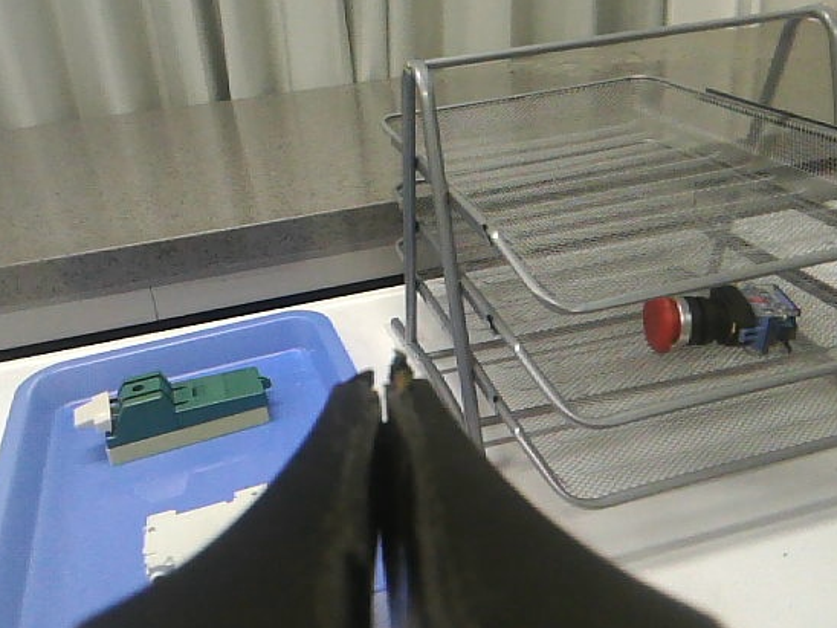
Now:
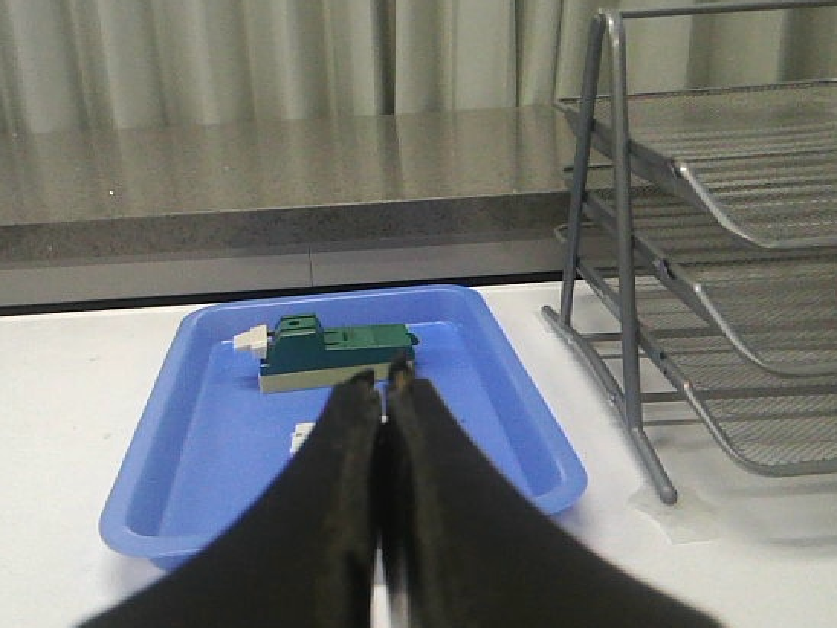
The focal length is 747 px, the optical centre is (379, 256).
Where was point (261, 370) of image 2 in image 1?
[108, 443]
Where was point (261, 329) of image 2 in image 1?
[103, 397]
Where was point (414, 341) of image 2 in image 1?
[267, 385]
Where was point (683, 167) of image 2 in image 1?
[494, 234]
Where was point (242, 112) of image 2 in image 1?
[64, 109]
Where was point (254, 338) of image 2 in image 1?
[96, 410]
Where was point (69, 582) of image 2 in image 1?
out of view
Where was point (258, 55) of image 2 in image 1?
[74, 47]
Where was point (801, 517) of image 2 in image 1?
[625, 529]
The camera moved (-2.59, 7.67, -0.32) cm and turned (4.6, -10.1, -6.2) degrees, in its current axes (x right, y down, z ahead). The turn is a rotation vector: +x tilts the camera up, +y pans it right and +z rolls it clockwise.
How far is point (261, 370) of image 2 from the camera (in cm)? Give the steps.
In image 1: (108, 443)
Lens distortion: small
Corrected for the turn = (108, 443) rotated by (-4.6, 10.1, 6.2) degrees = (224, 474)
Parallax in y = 474 - 370 = 104 px
Pixels from centre = 474 - 256 = 218 px
Depth = (focal length × move down - pixels from centre × move ahead) / parallax = (747 × 7.67 - 218 × (-0.32)) / 104 = (5729.49 - (-69.76)) / 104 = 5799.25 / 104 = 55.8 cm
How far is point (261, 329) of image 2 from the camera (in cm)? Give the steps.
In image 1: (103, 397)
Lens distortion: small
Corrected for the turn = (103, 397) rotated by (-4.6, 10.1, 6.2) degrees = (225, 429)
Parallax in y = 429 - 329 = 100 px
Pixels from centre = 429 - 256 = 173 px
Depth = (focal length × move down - pixels from centre × move ahead) / parallax = (747 × 7.67 - 173 × (-0.32)) / 100 = (5729.49 - (-55.36)) / 100 = 5784.85 / 100 = 57.8 cm
